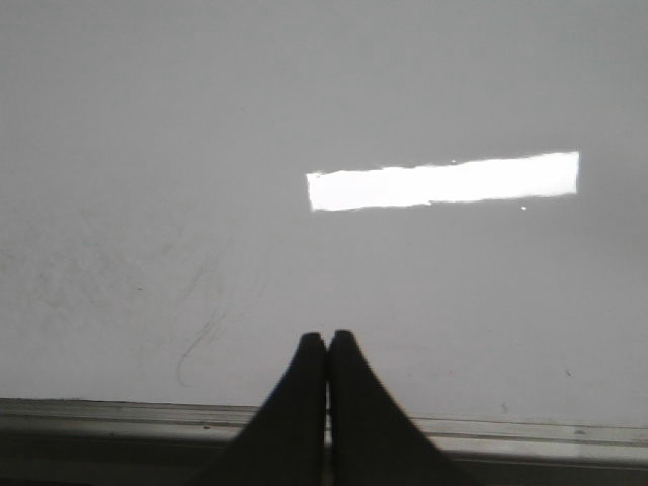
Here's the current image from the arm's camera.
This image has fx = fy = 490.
Prompt: Hey, which is nearer the camera, the spot at column 476, row 456 or the spot at column 440, row 58?
[A] the spot at column 440, row 58 [B] the spot at column 476, row 456
Response: [B]

Prompt: Does the faint thin grey curved stroke at column 197, row 339 fall at a range of less than 8.8 inches from the camera?
[A] Yes [B] No
Response: [B]

Prompt: How far does the spot at column 528, row 137 lie from the point of view of this shot?
[A] 12 inches [B] 5 inches [C] 20 inches [D] 7 inches
Response: [A]

